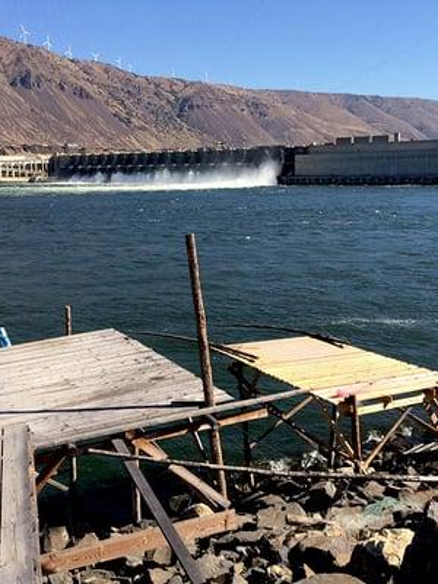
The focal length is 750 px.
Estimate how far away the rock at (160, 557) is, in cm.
1056.2
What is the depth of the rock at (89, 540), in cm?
1193.8
